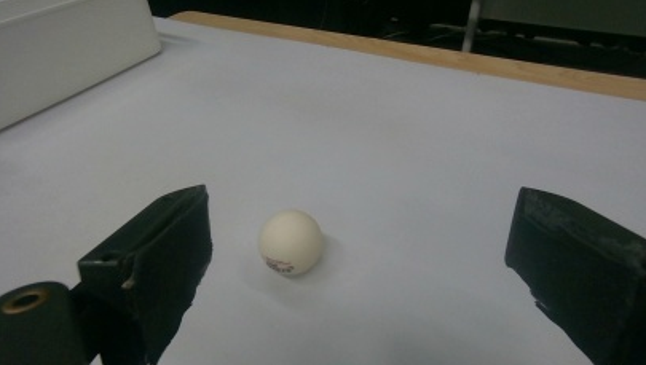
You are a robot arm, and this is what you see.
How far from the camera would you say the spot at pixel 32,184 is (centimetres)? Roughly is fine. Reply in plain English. The scene depth at the spot at pixel 32,184 is 31 cm.
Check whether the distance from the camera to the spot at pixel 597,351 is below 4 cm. no
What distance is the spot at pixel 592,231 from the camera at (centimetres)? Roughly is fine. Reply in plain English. The scene depth at the spot at pixel 592,231 is 7 cm.
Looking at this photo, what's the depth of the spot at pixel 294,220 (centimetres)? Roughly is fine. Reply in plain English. The spot at pixel 294,220 has a depth from the camera of 21 cm.
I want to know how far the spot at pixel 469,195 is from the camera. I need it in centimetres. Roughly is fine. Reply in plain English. The distance between the lens and the spot at pixel 469,195 is 26 cm.
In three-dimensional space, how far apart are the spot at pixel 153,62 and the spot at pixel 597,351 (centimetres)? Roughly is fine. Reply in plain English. The segment joining the spot at pixel 153,62 and the spot at pixel 597,351 has a length of 54 cm.
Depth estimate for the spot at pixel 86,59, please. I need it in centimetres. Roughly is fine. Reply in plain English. Along the camera's viewing axis, the spot at pixel 86,59 is 41 cm out.
